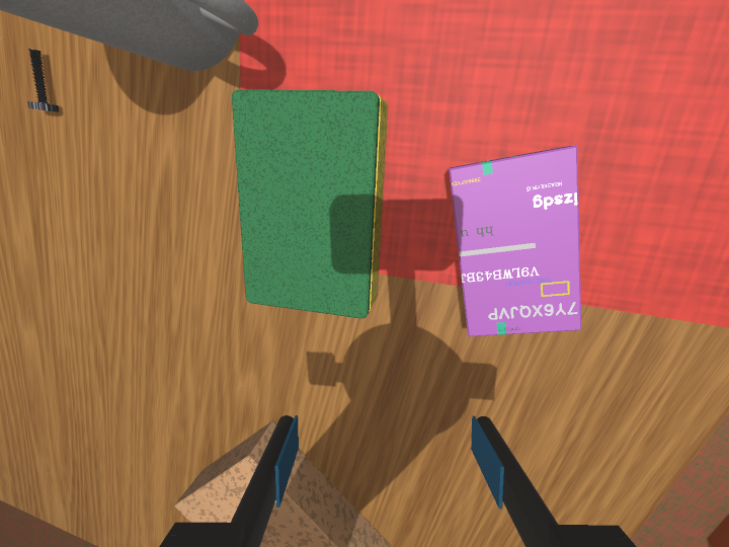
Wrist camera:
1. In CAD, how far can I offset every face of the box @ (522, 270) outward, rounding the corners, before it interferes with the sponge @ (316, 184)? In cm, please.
3.4
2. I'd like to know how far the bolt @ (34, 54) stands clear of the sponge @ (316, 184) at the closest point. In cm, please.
14.0
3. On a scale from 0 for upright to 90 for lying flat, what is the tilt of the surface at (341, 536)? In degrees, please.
0
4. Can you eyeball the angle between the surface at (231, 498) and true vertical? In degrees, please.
90
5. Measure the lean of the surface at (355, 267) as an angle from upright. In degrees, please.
90
